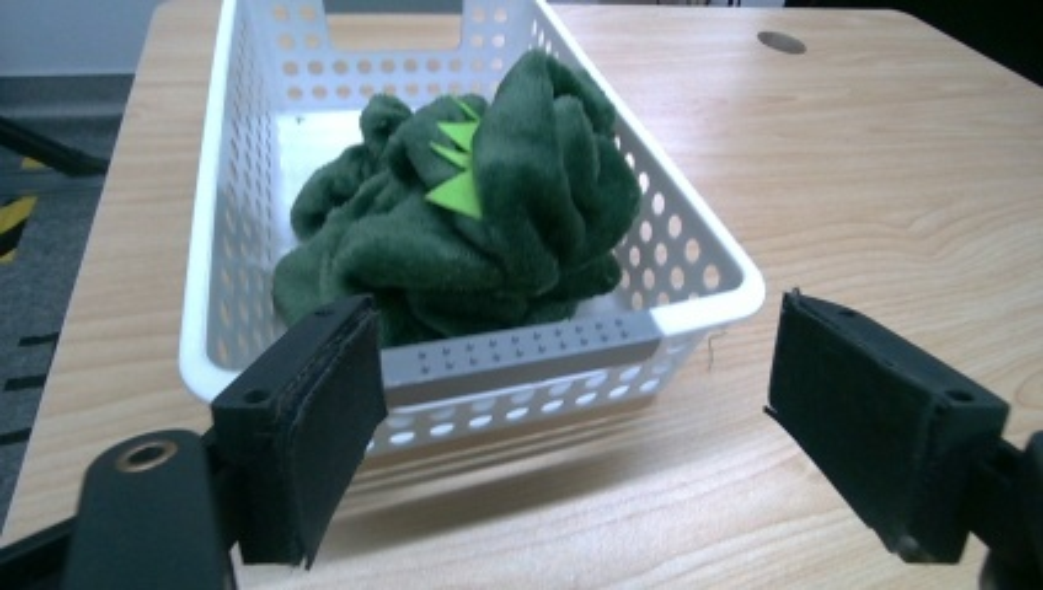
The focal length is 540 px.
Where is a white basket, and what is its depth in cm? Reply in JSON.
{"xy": [488, 382], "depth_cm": 14.8}
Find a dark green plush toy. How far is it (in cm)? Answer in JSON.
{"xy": [466, 215], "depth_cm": 17.1}
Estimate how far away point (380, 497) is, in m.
0.189
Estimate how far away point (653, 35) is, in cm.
49.1
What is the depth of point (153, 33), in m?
0.380
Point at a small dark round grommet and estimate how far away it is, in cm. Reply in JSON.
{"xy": [776, 40], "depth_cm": 52.6}
